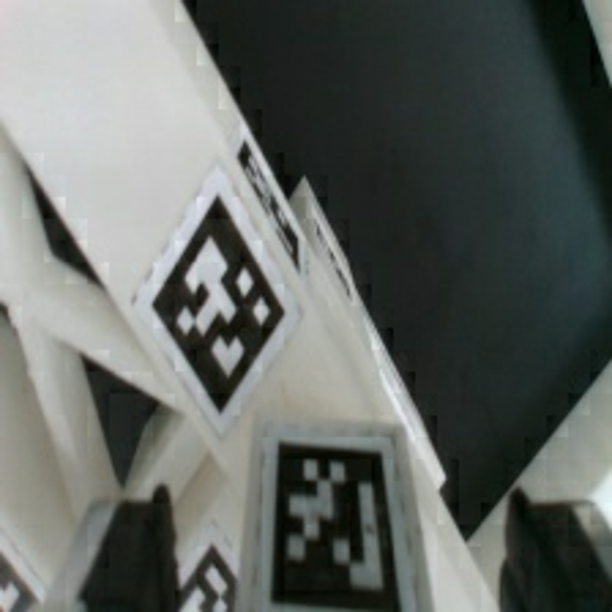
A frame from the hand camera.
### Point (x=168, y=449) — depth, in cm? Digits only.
10.7

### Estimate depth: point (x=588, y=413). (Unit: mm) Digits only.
211

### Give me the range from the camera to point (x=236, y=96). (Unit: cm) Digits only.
17.8

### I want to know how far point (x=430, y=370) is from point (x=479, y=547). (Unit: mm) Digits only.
61

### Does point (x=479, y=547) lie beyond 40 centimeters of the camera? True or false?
False.

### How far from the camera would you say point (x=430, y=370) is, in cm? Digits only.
20.9

